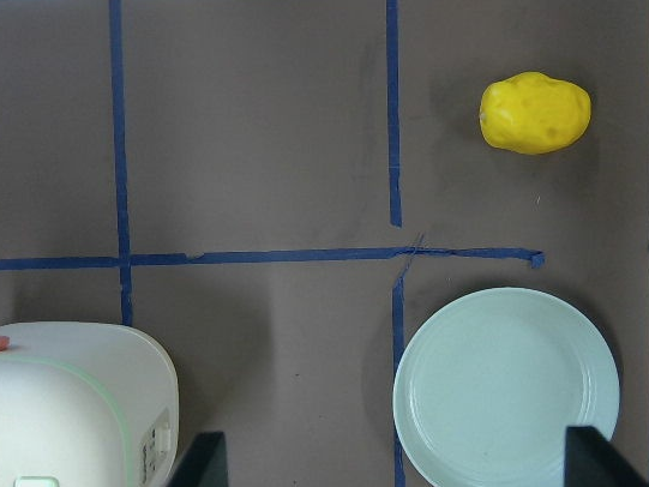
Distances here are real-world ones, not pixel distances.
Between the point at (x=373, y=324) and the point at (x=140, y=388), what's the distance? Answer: My estimate is 0.204 meters.
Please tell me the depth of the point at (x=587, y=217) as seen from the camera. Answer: It's 0.489 meters away.
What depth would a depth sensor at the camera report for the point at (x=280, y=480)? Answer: The camera is 0.520 meters from the point at (x=280, y=480).
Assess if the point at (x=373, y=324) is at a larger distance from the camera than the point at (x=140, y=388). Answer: Yes.
